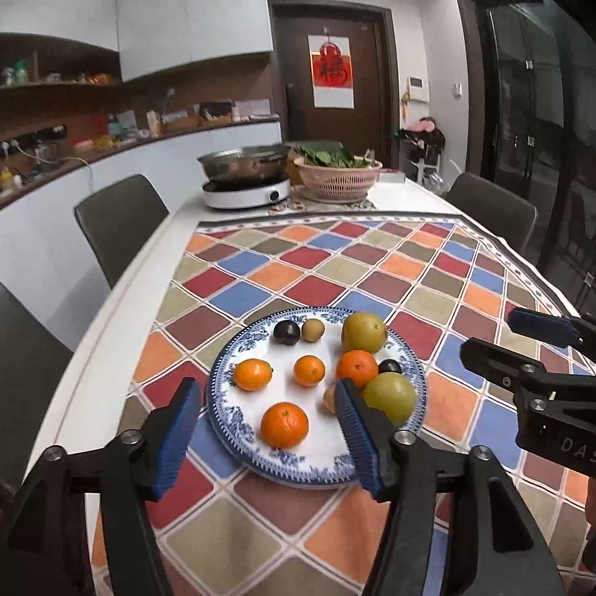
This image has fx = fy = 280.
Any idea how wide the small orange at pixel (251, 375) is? About 3.7 cm, judging by the image.
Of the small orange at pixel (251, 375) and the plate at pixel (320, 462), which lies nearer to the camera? Pretty sure it's the plate.
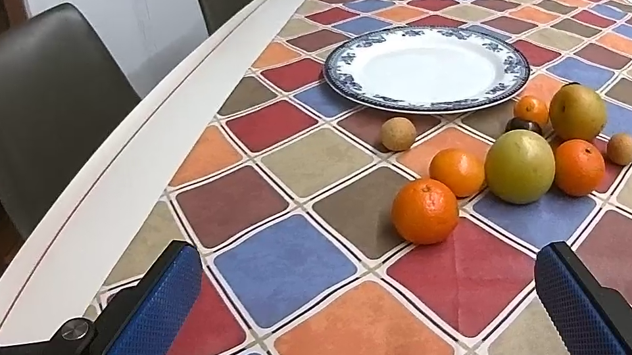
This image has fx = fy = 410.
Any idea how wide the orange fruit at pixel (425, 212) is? About 3.9 cm, judging by the image.
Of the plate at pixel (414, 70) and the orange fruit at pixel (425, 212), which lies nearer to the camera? Pretty sure it's the orange fruit.
